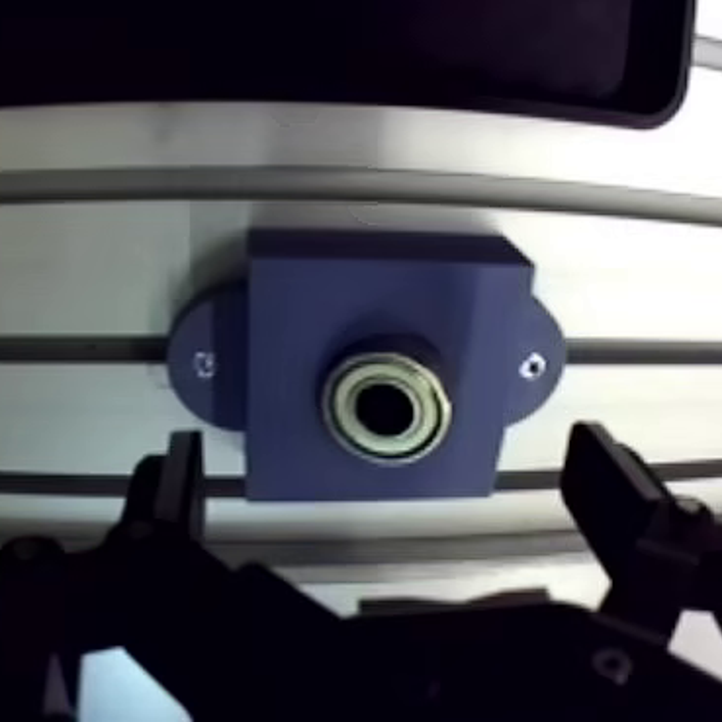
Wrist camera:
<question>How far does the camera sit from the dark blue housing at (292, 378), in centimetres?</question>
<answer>About 20.0 cm.</answer>
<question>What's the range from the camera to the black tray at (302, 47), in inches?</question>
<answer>Close to 6.6 in.</answer>
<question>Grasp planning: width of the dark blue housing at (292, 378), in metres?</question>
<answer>0.080 m</answer>
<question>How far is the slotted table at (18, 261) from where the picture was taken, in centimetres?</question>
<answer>It's about 20.7 cm away.</answer>
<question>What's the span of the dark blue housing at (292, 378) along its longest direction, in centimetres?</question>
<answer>Estimated 11.9 cm.</answer>
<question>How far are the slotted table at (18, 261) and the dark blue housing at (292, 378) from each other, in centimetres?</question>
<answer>approx 8.5 cm</answer>
